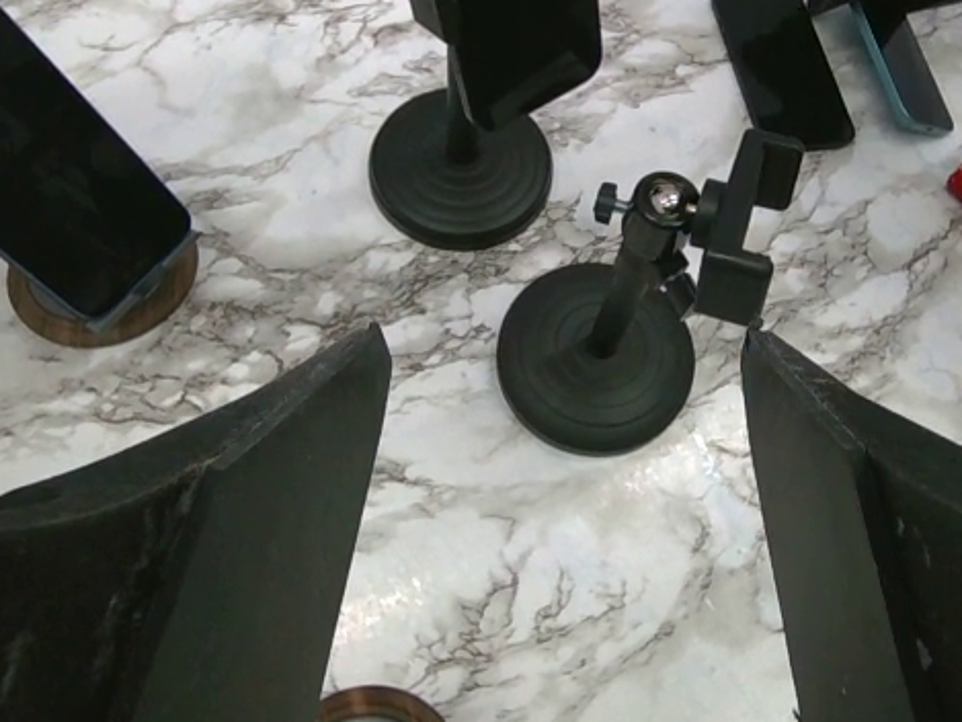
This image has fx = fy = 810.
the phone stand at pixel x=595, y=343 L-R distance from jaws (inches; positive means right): 0.2
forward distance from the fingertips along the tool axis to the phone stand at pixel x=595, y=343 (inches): 6.2
